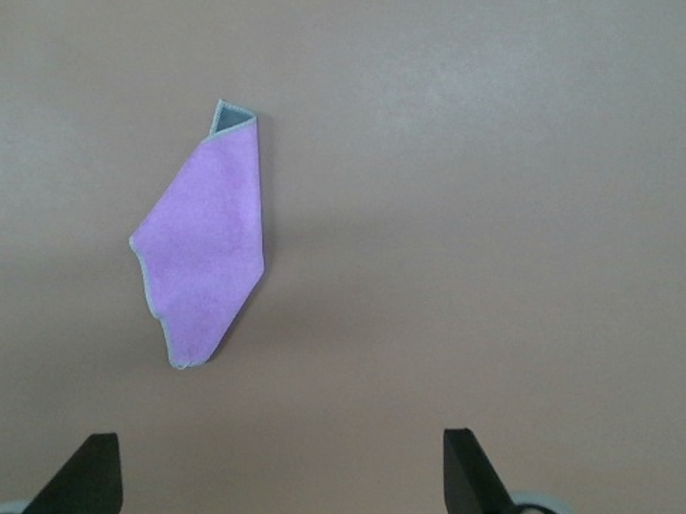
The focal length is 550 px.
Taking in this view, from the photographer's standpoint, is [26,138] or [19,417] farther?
[19,417]

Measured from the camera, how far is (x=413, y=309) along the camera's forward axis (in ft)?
1.966

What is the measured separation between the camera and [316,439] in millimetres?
632

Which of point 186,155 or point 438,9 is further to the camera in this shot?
point 186,155

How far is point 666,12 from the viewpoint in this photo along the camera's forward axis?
531mm

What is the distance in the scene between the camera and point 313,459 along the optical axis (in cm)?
63.7

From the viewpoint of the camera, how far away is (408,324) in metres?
0.603

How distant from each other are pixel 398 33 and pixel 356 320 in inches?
11.96

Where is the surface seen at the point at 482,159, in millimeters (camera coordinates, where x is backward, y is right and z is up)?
(-566, 143, 101)

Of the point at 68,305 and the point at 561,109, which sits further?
the point at 68,305

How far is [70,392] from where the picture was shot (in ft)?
2.088

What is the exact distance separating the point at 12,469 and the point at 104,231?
0.325 meters

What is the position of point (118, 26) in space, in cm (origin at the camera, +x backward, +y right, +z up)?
(-55.7, -23.7, 24.4)

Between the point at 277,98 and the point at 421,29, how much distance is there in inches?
6.38

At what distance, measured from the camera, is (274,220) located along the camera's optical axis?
590 mm

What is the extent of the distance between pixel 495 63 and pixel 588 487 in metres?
0.474

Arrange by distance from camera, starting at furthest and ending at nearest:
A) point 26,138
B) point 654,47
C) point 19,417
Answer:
point 19,417
point 26,138
point 654,47

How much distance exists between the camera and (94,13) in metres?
0.556

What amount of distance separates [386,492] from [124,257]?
1.316 ft

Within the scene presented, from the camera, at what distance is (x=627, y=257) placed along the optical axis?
57.8cm

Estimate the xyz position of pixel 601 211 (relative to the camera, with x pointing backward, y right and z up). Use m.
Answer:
(-0.570, 0.265, 0.047)

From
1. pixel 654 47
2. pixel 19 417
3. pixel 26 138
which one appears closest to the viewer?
pixel 654 47

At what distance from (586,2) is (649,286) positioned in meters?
0.296
